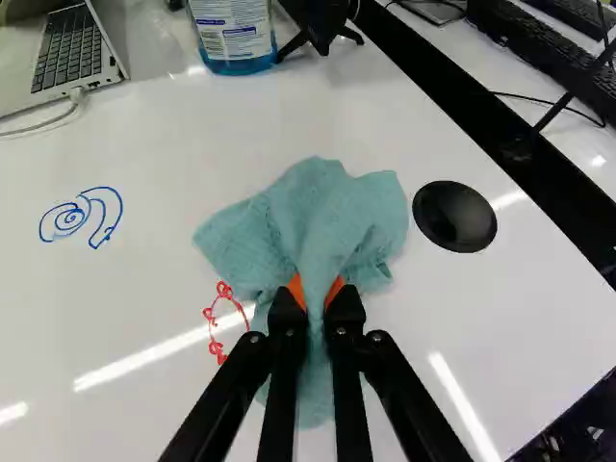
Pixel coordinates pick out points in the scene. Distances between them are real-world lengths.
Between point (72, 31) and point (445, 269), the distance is 0.68 metres.
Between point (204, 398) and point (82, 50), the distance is 0.55 metres.
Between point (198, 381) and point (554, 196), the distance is 0.46 metres.
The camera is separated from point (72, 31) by 0.36 metres.
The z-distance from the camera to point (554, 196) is 0.30 metres.
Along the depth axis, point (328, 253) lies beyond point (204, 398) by 0.06 metres.
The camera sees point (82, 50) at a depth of 0.34 metres.
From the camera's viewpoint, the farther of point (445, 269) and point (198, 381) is point (445, 269).
